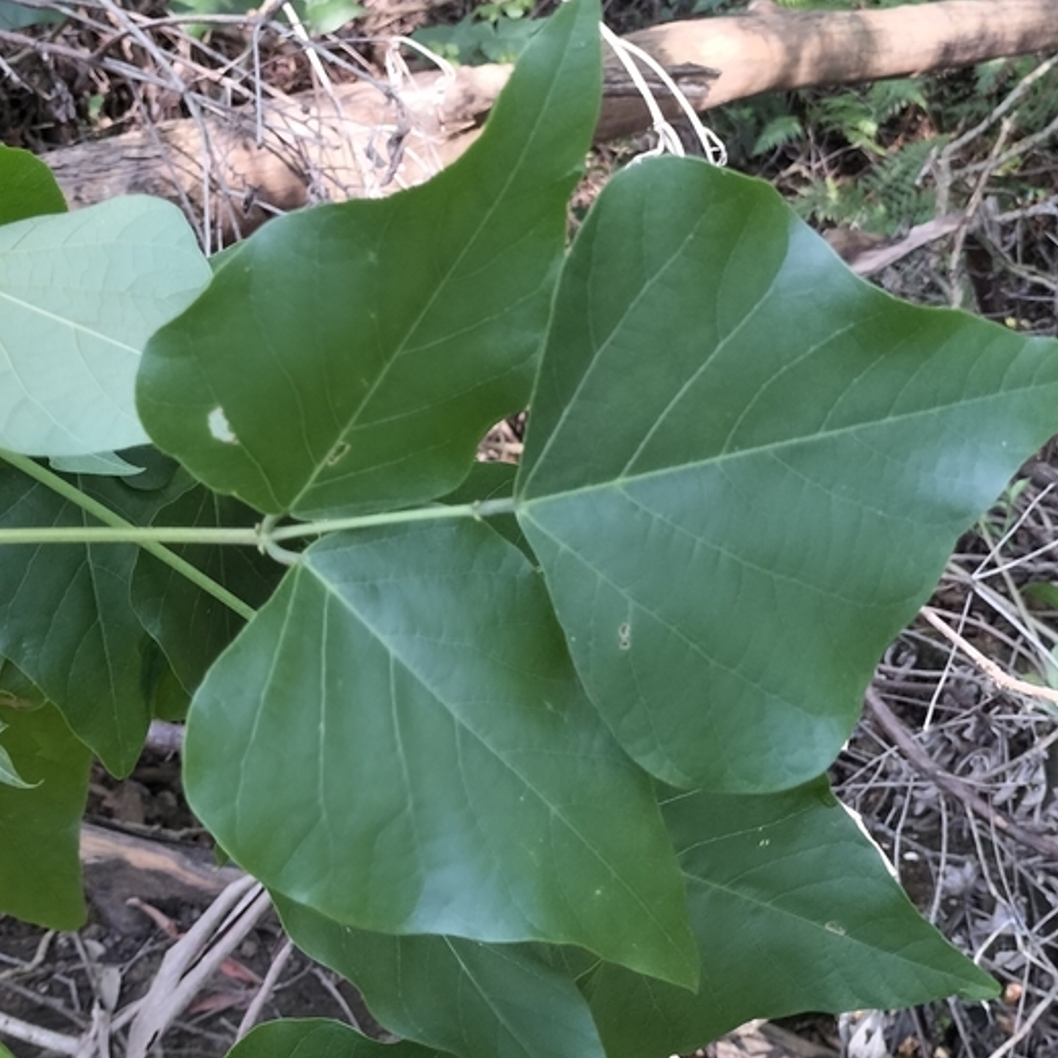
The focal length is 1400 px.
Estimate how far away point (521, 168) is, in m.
0.266
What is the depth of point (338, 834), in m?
0.286
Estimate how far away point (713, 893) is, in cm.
37.7
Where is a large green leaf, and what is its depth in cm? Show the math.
Location: (754, 468)
Opposite edges: (715, 787), (779, 197)
Apparent span = √((779 − 715)² + (787 − 197)²) = 593 px
Real span ≈ 12.2 cm
Distance = focal length × real span / apparent span = 1400 × 12.2 / 593 = 28.8 cm
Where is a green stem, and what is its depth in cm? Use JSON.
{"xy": [135, 532], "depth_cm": 30.0}
